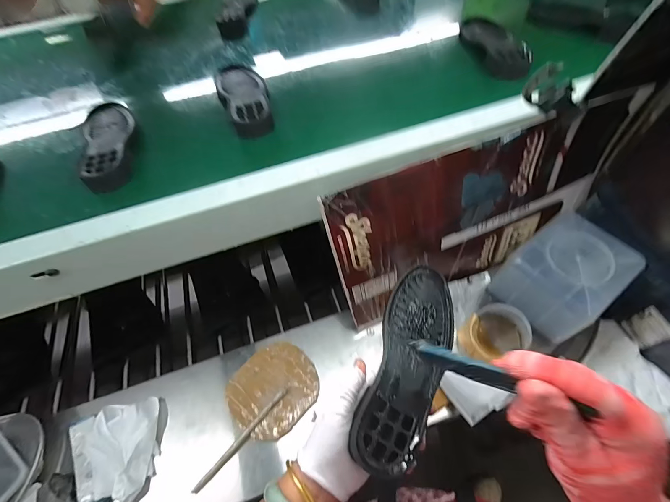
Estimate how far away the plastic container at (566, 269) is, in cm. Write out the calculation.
Opposite edges: (617, 237), (532, 328)
Actual span ≈ 19.2 cm
Span in pixels = √((617 − 532)² + (328 − 237)²) = 125 px
Focal length ≈ 330 px
Distance = focal length × actual span / span in pixels = 330 × 19.2 / 125 = 50.7 cm
